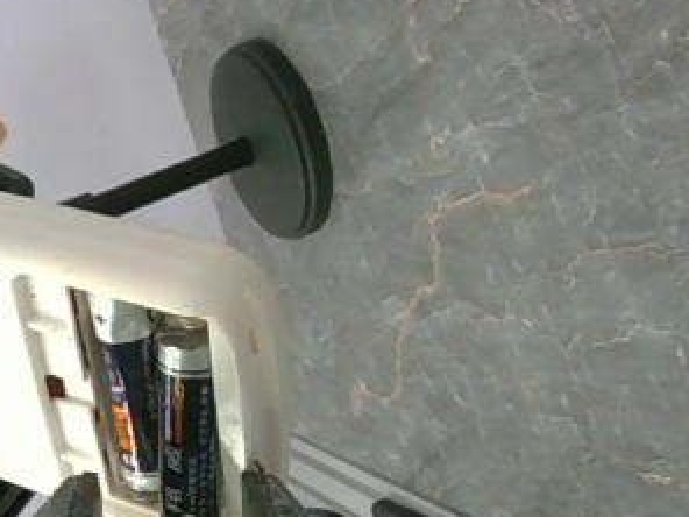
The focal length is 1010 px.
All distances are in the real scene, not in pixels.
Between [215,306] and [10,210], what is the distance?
0.036 m

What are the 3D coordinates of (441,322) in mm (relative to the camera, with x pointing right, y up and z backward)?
(46, -33, -511)

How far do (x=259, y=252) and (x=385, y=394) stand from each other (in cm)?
15.0

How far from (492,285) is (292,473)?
362 millimetres

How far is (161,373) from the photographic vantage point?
0.449 ft

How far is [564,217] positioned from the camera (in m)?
0.406

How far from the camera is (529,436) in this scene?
1.566ft

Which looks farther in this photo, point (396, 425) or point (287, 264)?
point (287, 264)

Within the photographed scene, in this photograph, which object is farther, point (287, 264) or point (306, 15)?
point (287, 264)

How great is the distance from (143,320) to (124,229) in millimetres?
13

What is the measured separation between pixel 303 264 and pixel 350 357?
0.064 m

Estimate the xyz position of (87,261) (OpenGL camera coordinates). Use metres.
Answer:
(-0.034, 0.000, -0.132)

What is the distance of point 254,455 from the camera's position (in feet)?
0.454

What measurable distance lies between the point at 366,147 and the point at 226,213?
0.224 meters

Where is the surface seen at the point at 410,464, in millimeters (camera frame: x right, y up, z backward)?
(37, -121, -594)

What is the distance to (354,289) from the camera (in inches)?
22.80

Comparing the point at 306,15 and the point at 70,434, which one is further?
the point at 306,15

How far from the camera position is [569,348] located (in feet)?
1.407

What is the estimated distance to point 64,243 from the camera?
134 mm

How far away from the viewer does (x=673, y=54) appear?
336 mm

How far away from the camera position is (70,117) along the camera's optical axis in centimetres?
74.9

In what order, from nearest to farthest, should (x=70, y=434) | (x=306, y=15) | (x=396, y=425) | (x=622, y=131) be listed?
(x=70, y=434)
(x=622, y=131)
(x=306, y=15)
(x=396, y=425)

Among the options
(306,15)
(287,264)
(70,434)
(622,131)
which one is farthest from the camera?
(287,264)
